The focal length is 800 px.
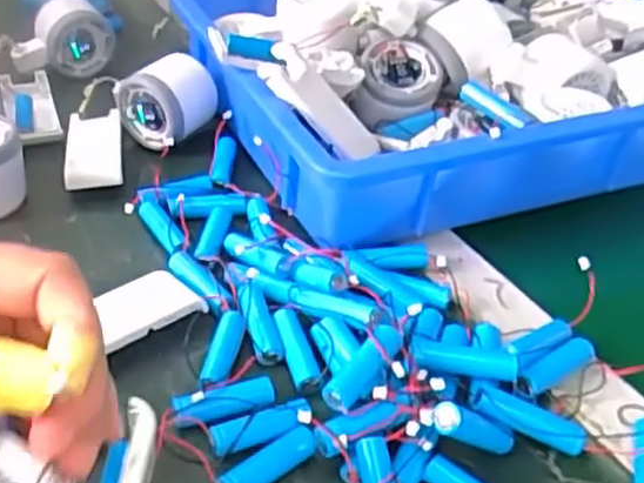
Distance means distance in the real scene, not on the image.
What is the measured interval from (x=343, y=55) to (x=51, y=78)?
0.254m

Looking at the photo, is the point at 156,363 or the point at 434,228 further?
the point at 434,228

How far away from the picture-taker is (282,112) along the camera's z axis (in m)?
0.485

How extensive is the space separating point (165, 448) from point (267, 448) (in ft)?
0.159

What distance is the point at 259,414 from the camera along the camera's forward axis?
38.6 cm

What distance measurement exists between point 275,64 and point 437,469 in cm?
26.1

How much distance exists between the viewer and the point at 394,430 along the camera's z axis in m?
0.374

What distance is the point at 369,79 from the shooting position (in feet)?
1.836

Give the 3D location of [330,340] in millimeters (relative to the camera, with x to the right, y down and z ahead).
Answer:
(3, 50, 418)

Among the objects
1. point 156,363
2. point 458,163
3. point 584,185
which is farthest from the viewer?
point 584,185

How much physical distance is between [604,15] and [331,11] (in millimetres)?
223

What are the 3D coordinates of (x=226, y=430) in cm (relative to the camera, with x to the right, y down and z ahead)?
(-4.7, 9.0, 38.3)

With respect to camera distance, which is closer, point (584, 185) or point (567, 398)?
point (567, 398)

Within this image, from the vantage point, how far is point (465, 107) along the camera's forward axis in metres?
0.533

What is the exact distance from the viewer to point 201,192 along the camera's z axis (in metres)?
0.521

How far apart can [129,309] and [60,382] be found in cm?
19.3

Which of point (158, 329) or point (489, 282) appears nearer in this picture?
point (158, 329)

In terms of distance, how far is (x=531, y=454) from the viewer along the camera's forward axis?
0.408 metres

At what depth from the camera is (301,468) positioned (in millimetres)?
383

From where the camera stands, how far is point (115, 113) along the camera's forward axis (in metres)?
0.576

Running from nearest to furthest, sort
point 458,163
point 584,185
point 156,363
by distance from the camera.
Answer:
1. point 156,363
2. point 458,163
3. point 584,185

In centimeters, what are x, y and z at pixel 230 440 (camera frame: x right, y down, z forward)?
(-4.4, 9.4, 38.2)

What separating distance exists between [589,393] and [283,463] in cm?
16.0
